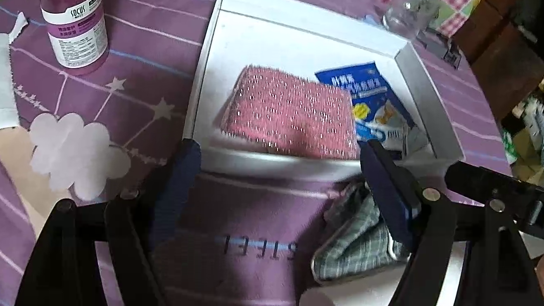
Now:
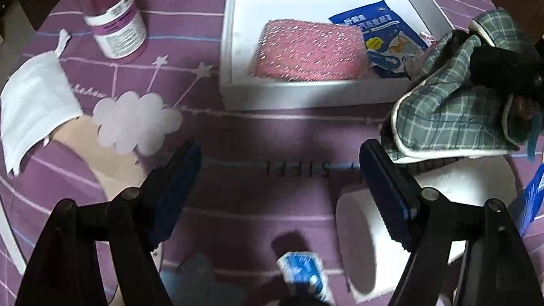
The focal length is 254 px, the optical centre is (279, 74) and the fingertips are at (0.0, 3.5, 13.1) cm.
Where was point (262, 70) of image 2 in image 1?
[235, 129]
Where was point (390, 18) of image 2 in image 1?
[379, 84]
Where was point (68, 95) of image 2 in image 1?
[8, 96]
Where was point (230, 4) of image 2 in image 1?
[210, 34]
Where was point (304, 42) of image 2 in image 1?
[288, 102]
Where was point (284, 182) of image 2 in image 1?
[244, 261]
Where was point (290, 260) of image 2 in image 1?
out of view
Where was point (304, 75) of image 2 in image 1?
[283, 144]
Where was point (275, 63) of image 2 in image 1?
[252, 124]
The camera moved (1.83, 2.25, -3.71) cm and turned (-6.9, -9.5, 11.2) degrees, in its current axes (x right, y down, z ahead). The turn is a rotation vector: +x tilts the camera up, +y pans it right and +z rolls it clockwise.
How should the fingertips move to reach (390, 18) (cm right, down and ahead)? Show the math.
Match in image 1: (379, 84)
Lens distortion: too large to triangulate
Estimated depth: about 30.0 cm
Right of the camera: about 14.3 cm
Down from the camera: about -7.2 cm
From the fingertips = (right, down, depth) - fingertips = (14.3, -7.2, 30.0) - (0.0, 3.5, 13.1) = (14.3, -10.7, 16.9) cm
If I closed now, would that point be between the fingertips? no
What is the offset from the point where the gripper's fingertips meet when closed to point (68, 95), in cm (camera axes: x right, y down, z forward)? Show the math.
Match in image 1: (8, 96)
Lens distortion: too large to triangulate
Estimated depth: about 19.7 cm
Right of the camera: about -22.1 cm
Down from the camera: about 2.2 cm
From the fingertips = (right, down, depth) - fingertips = (-22.1, 2.2, 19.7) - (0.0, 3.5, 13.1) = (-22.1, -1.3, 6.6) cm
If I closed now, would that point be between the fingertips? no
